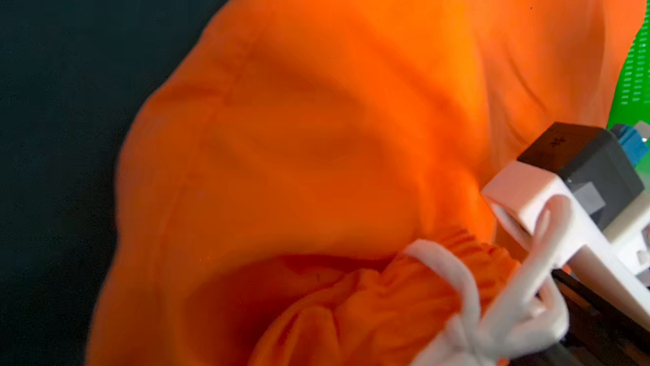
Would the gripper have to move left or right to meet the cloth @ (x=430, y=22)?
Right.
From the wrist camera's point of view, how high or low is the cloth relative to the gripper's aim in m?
0.071 m up.
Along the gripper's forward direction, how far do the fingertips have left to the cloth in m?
0.060 m.
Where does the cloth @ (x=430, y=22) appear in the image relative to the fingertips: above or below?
Above.
